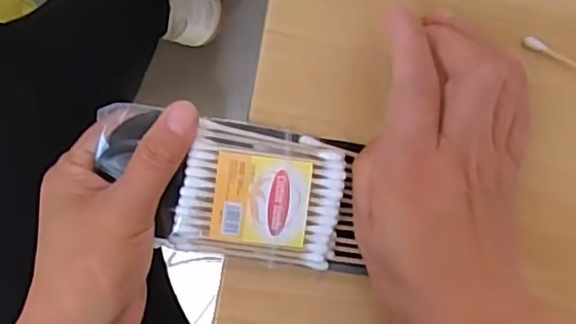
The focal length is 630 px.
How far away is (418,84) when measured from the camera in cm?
26.7

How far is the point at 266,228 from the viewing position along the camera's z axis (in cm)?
28.2

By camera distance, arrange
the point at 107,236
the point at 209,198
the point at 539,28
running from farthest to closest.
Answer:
the point at 539,28 → the point at 209,198 → the point at 107,236

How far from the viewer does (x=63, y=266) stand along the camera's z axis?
0.251 metres

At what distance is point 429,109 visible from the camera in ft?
0.877

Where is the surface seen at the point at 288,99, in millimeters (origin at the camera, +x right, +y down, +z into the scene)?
(0, -29, 295)

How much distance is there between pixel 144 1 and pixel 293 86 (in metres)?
0.403

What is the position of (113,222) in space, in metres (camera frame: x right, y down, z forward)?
(-0.072, 0.025, 0.252)

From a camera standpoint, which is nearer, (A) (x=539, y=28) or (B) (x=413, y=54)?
(B) (x=413, y=54)

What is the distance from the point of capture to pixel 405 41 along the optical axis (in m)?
0.270

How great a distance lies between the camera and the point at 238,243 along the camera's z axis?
28.0cm

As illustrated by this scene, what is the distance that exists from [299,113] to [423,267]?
0.292ft

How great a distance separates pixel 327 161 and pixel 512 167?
8.4 cm

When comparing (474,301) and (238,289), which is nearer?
(474,301)

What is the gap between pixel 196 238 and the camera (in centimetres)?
27.7

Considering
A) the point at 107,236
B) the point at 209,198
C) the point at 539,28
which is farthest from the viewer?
the point at 539,28

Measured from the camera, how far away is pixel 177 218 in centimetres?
27.4

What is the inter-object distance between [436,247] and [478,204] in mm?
27

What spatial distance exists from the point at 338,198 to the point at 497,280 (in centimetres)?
7.4

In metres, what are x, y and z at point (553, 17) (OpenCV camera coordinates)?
(0.127, -0.069, 0.319)

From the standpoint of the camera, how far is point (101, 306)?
0.244m

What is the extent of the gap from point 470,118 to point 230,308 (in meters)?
0.136

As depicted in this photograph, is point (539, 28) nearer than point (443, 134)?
No
